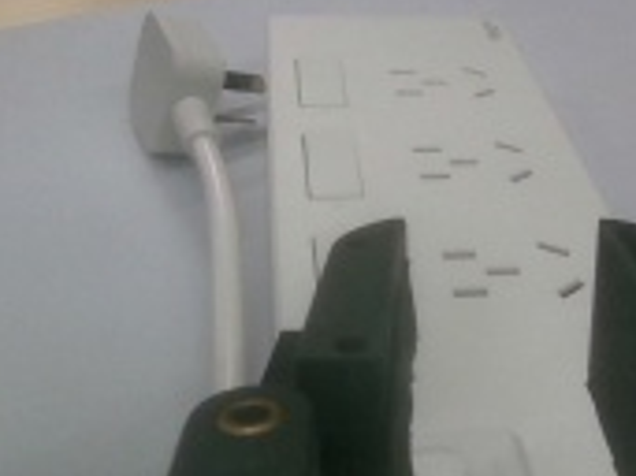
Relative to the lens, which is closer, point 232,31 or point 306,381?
point 306,381

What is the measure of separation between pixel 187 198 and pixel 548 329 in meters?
0.118

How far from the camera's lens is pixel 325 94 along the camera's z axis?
0.240m

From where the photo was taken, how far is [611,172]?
0.835 ft

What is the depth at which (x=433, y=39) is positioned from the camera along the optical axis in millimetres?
271

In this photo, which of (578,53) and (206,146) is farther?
(578,53)

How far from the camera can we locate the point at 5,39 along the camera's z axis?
1.027 feet

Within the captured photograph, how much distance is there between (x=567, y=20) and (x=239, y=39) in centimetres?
14.2

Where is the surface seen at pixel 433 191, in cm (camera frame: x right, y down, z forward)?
(3.0, -1.2, 20.4)

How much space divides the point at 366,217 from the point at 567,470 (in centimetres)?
8.0

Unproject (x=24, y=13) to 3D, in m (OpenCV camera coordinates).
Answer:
(-0.125, -0.098, 0.368)

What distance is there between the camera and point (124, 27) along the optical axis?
32.2 cm

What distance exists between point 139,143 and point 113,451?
0.115 metres

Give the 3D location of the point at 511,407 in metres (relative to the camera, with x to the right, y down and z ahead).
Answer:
(0.037, 0.032, 0.151)

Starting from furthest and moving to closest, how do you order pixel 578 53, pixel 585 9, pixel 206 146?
1. pixel 585 9
2. pixel 578 53
3. pixel 206 146

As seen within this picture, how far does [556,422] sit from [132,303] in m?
0.110

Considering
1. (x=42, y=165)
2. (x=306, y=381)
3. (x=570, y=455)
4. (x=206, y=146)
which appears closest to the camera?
(x=306, y=381)

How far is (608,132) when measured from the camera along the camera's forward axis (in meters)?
0.273

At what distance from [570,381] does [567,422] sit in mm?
10

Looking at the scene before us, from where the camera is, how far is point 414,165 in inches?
8.38

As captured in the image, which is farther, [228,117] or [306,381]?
[228,117]

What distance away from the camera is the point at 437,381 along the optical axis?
0.511ft

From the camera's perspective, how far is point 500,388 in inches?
6.08
